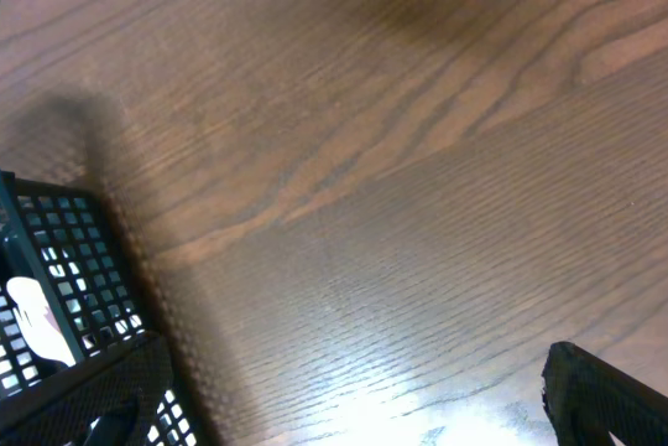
(1) From the tips of the fingers, how far forward along the approach axis is the black basket at (37, 234) in cm? No need to be exact. Answer in a sentence.
Solution: In the pointing direction, the distance still to close between the jaws and the black basket at (37, 234) is 15 centimeters.
(2) Which way is the black basket at (37, 234), left or right of the gripper jaws? Answer in a sentence.
Solution: Horizontally, the black basket at (37, 234) is offset from the gripper to the left.
